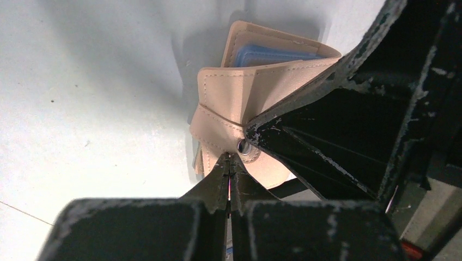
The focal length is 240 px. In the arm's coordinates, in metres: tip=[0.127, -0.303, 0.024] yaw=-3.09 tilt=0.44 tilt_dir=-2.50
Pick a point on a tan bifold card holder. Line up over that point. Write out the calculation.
Tan bifold card holder: pixel (239, 91)
Going straight down, the gripper lands at: (221, 144)
Offset right in the image ≈ 0.005 m
Offset up in the image ≈ 0.048 m
Image right, in the arm's axes = (cos(yaw), sin(yaw)) = (cos(-3.09), sin(-3.09)) = (-0.999, -0.052)
Image up, in the arm's axes = (-sin(yaw), cos(yaw)) = (0.052, -0.999)
Move = offset right × image right + offset up × image up = 0.005 × (-0.999, -0.052) + 0.048 × (0.052, -0.999) = (-0.002, -0.048) m
Goal = tip + move = (0.127, -0.303) + (-0.002, -0.048) = (0.125, -0.351) m
Distance to move = √((-0.002)² + (-0.048)²) = 0.048 m
Already lined up (within 0.02 m)? 0.048 ≥ 0.02, so no
